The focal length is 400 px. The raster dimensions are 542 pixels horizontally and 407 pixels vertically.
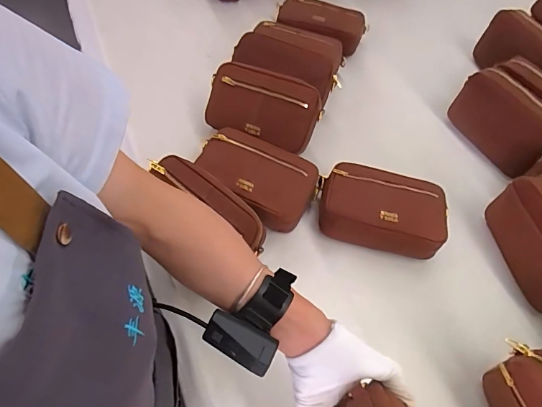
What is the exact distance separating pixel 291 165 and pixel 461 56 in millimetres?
559

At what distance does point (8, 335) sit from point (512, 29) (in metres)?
0.978

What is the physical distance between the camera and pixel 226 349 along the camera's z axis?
1.231ft

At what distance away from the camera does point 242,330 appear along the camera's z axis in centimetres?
37.6

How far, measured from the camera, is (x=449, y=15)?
1.023 metres

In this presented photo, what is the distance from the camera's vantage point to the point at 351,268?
62.8 cm

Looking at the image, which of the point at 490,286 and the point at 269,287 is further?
the point at 490,286

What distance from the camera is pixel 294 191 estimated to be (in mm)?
629

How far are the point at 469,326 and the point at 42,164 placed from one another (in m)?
0.569

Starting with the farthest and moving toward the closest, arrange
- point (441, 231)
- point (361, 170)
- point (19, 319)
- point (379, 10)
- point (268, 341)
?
point (379, 10)
point (361, 170)
point (441, 231)
point (268, 341)
point (19, 319)

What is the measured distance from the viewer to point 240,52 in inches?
30.00

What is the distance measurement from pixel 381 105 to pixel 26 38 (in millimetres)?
691

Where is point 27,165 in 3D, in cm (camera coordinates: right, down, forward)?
(-13.3, -2.1, 21.8)

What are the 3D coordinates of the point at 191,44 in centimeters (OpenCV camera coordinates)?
(-17.5, -34.9, 87.6)

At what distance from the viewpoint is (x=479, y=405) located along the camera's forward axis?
518 millimetres

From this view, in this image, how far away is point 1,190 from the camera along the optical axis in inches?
8.11

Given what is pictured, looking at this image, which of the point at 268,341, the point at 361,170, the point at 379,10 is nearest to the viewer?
the point at 268,341

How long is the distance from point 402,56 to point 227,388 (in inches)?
30.70

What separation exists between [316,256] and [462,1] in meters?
0.862

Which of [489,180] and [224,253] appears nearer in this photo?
[224,253]

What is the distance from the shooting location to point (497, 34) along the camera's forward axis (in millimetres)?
850

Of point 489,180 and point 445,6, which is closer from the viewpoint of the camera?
point 489,180

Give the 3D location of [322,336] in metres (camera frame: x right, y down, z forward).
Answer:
(0.052, 0.134, 0.402)
